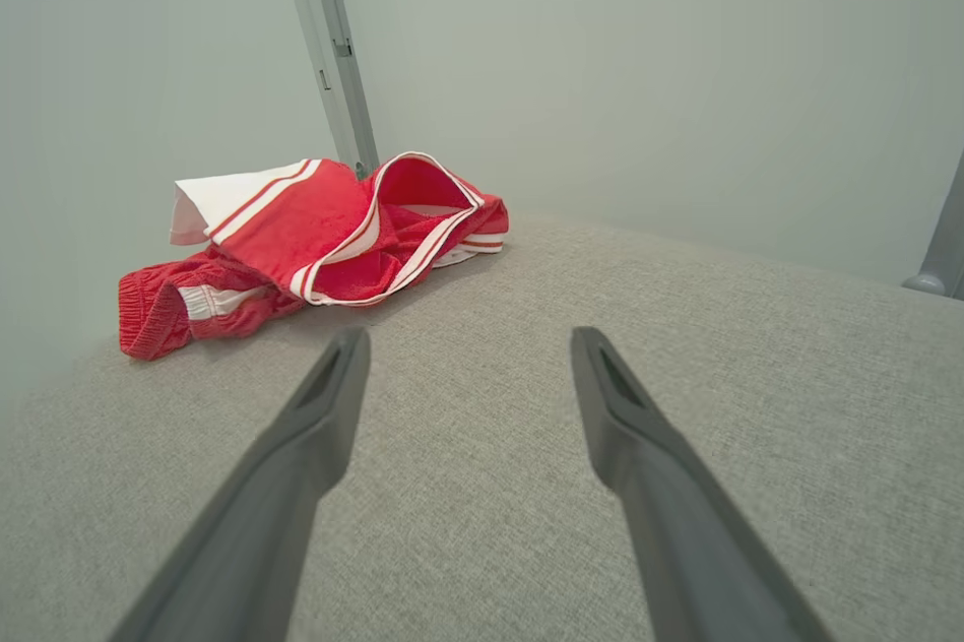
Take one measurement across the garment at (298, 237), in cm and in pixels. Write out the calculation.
Real size ≈ 29.3 cm
Edges: (120, 281), (481, 192)
Size in the image = √((481 - 120)² + (281 - 192)²) = 372 px
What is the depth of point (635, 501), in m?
0.076
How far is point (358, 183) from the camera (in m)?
0.391
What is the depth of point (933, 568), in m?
0.165
